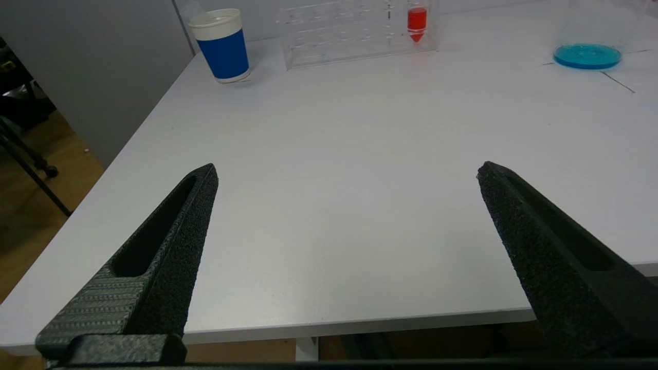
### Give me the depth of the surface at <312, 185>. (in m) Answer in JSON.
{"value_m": 0.326}

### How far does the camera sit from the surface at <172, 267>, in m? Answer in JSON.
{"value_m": 0.084}

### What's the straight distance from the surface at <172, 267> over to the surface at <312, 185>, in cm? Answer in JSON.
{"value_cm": 24.3}

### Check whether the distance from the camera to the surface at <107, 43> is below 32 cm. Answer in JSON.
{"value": false}

